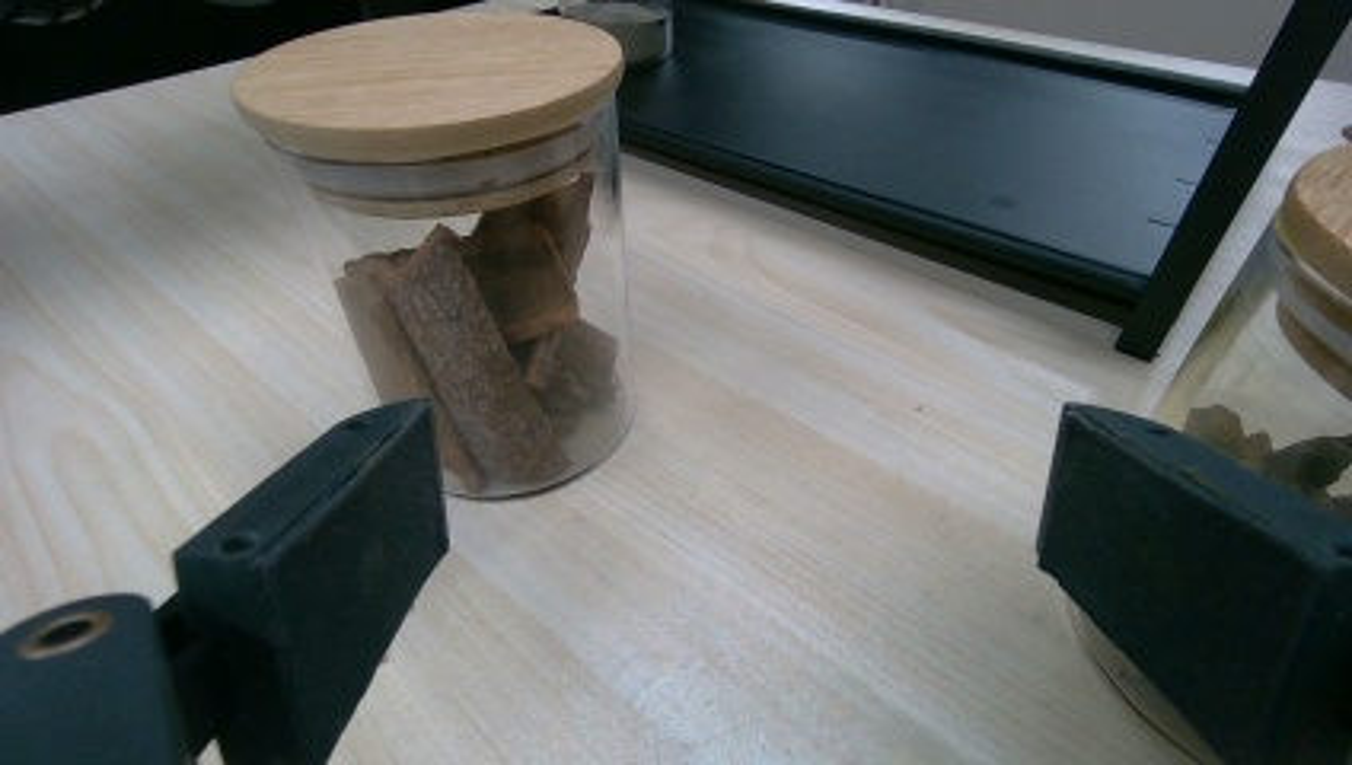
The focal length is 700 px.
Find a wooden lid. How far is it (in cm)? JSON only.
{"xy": [409, 87], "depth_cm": 11.3}
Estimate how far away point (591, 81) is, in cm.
11.4
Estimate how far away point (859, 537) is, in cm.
15.0
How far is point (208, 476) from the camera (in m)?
0.17
